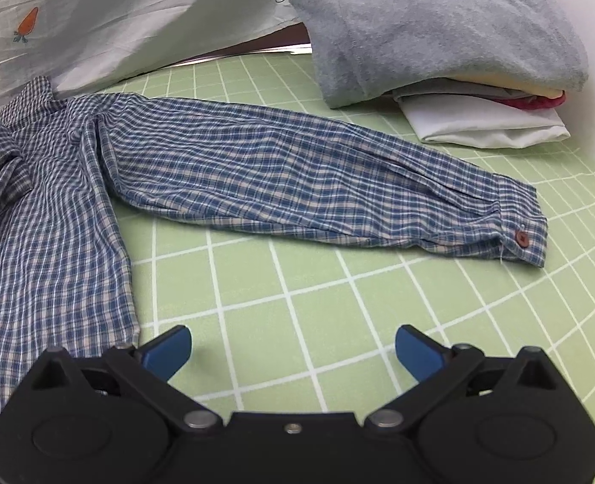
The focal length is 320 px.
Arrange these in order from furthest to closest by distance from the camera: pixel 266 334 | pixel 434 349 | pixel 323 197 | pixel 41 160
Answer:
pixel 41 160 > pixel 323 197 > pixel 266 334 > pixel 434 349

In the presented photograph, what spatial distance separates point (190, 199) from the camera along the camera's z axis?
20.2 centimetres

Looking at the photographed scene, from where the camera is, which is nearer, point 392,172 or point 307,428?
point 307,428

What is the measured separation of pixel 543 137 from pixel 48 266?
1.593 ft

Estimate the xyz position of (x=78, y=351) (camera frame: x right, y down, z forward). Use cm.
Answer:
(-12.3, 6.1, 13.9)

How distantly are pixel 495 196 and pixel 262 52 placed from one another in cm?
43.1

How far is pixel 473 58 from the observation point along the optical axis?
0.217m

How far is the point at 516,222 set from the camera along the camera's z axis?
18.6 centimetres

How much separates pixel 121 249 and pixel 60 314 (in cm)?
5.9

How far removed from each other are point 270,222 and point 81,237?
0.140m

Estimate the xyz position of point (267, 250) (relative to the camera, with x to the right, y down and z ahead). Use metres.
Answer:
(-0.018, 0.005, 0.194)

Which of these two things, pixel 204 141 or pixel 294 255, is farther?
pixel 204 141

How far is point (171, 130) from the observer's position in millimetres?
287

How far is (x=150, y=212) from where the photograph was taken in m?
0.199

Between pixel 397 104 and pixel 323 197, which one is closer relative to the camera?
pixel 323 197

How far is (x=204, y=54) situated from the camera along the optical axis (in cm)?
44.0

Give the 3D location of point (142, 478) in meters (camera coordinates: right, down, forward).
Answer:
(-0.025, 0.038, 0.036)

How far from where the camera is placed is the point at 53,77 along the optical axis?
0.367 meters

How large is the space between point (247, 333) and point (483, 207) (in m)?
0.195

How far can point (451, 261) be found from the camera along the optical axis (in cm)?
19.1

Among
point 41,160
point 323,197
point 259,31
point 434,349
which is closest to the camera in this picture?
point 434,349

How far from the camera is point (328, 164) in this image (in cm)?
24.3

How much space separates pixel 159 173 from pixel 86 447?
0.234 meters
